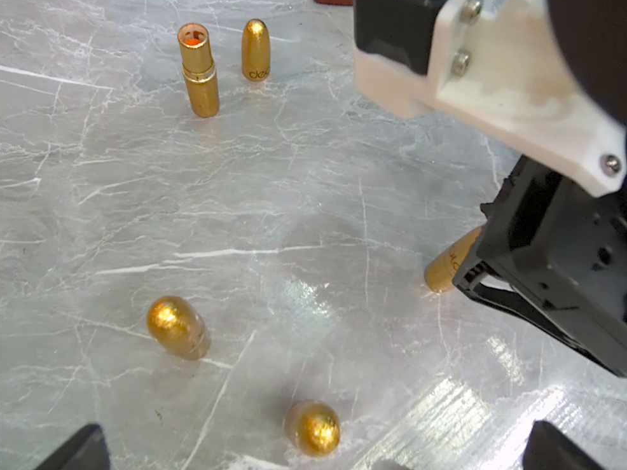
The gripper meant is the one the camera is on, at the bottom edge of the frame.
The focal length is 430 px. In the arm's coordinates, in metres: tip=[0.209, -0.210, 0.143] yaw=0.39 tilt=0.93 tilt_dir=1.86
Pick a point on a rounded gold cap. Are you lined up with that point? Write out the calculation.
Rounded gold cap: pixel (257, 49)
Where the gripper would land, going straight down: (296, 436)
Gap right in the picture ≈ -0.024 m
Gap up in the picture ≈ 0.204 m
Picture right, in the arm's axes = (cos(yaw), sin(yaw)) = (cos(0.39), sin(0.39)) = (0.925, 0.380)
Picture up, in the arm's axes = (-sin(yaw), cos(yaw)) = (-0.380, 0.925)
Move = gap right * picture right + gap up * picture up = -0.024 * (0.925, 0.380) + 0.204 * (-0.380, 0.925) = (-0.100, 0.180) m
New position = tip + move = (0.209, -0.210) + (-0.100, 0.180) = (0.109, -0.030) m
Length of the move = sqrt((-0.100)^2 + 0.180^2) = 0.206 m
Lined up (within 0.02 m)? 0.206 >= 0.02, so no
